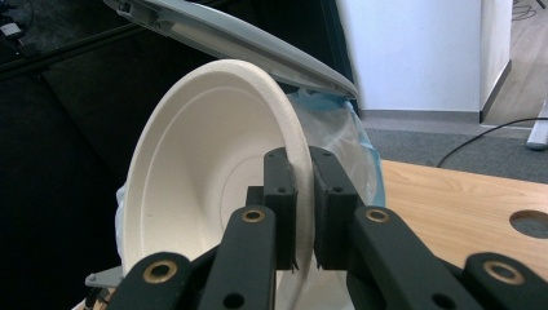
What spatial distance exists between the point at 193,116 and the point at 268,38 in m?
0.074

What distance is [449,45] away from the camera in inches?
59.74

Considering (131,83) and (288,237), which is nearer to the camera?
(288,237)

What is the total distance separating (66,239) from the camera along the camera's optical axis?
3.662ft

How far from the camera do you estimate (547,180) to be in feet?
3.819

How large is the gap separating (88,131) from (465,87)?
6.290 feet

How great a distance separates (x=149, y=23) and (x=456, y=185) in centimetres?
49.0

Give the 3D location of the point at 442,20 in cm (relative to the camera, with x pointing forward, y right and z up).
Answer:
(147.1, 89.9, 71.9)

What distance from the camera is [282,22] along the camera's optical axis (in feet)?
4.812

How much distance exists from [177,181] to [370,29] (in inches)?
72.88

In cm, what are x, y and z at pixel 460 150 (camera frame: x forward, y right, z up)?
(148.7, 100.3, 2.8)

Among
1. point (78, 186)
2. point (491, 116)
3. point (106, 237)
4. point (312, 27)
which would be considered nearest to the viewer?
point (78, 186)

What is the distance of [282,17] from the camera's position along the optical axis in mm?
1450

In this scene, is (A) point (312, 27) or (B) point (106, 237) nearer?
(B) point (106, 237)

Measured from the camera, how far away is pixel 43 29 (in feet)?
3.240

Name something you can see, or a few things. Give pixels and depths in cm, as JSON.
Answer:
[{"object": "bowl", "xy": [199, 160], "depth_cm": 20.3}, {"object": "lid", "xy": [226, 35], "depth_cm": 16.6}]

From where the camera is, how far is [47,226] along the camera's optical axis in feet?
3.499

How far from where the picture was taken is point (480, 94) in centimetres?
157.3
